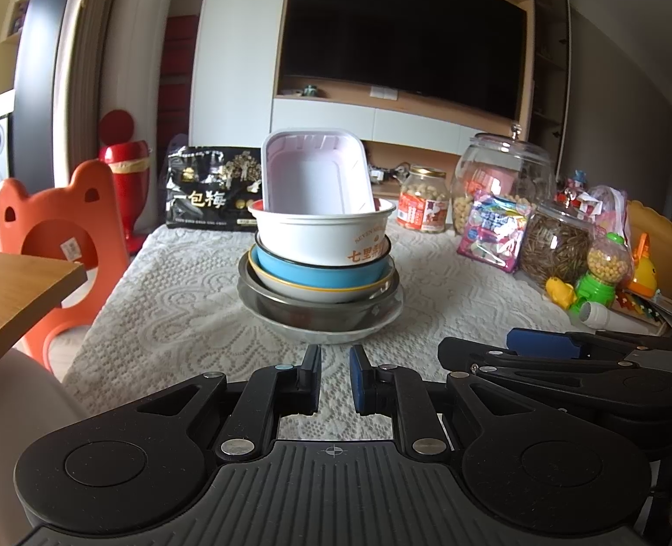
**What's the depth to the blue bowl seen at (x=319, y=276)? Use a full sentence.**
The blue bowl seen at (x=319, y=276) appears at a camera distance of 0.285 m.

**Give the 3D distance separating the spot at (x=354, y=479) and the spot at (x=563, y=108). Use a full sentence.**
A string stretched from the spot at (x=354, y=479) to the spot at (x=563, y=108) would measure 2.882 m.

**Give the pixel coordinates of a white bowl.**
(x=323, y=237)

**Where in the image can you see a steel bowl?**
(x=319, y=311)

